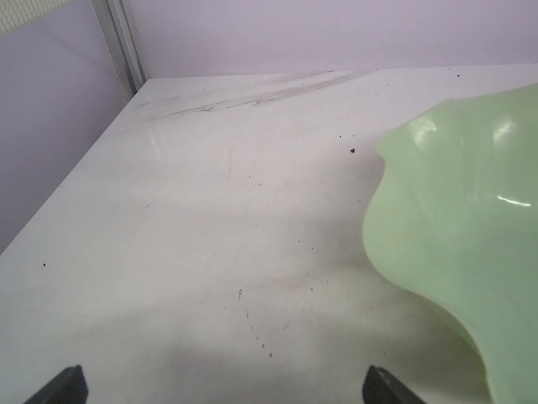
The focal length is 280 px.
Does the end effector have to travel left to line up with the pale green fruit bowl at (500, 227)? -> No.
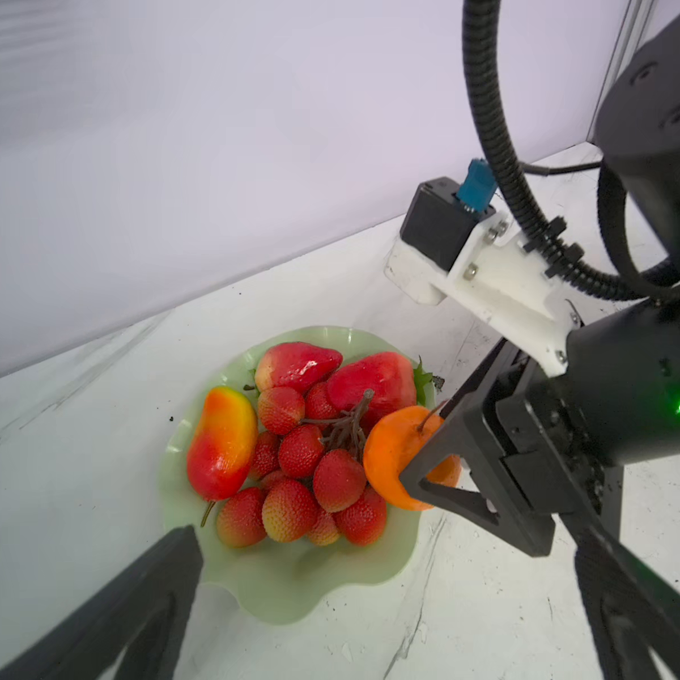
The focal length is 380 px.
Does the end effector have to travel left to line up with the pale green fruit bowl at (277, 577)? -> Yes.
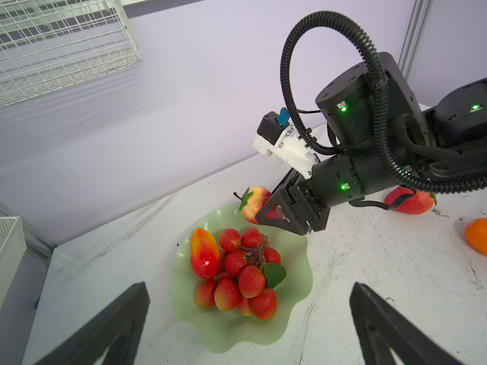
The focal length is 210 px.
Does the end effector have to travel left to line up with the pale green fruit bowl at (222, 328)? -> Yes.
